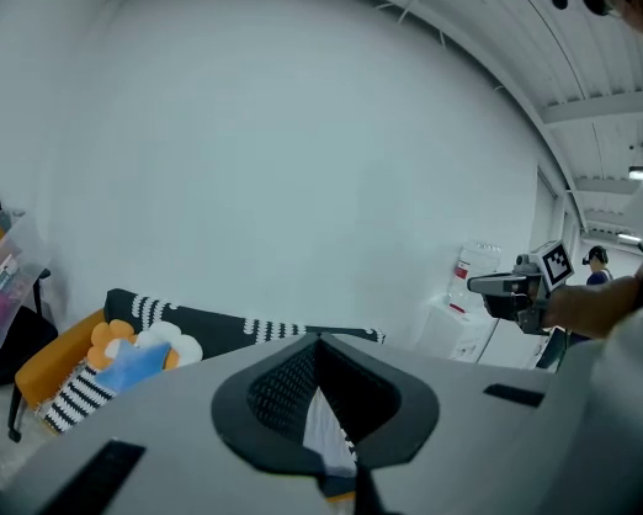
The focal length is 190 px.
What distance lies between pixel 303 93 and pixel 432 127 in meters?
0.774

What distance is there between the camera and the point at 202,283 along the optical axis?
82.3 centimetres

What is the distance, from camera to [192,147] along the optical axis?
674 millimetres

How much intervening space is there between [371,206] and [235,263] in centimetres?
72.0

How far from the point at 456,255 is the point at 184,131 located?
5.615 feet

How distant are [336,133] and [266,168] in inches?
14.96

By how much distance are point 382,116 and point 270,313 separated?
1.190 meters

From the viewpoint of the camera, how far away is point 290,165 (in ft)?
2.572

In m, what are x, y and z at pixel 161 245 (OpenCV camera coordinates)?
(-0.781, -0.043, 0.742)

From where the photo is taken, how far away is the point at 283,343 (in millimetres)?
99

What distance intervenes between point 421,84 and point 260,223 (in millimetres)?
1274

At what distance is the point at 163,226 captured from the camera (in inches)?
28.50

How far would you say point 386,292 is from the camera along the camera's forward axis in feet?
3.375

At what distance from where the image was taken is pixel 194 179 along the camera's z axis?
27.98 inches

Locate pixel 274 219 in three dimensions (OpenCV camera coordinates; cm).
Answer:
(-21.8, -17.2, 82.7)

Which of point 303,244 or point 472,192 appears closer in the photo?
point 303,244

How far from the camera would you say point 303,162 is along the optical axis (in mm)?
791

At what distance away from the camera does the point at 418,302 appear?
109.4cm

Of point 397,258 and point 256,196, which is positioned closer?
point 256,196

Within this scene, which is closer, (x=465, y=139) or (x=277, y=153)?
(x=277, y=153)

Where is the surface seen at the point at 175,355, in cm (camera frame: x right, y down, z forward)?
(-66.6, 47.0, 68.3)
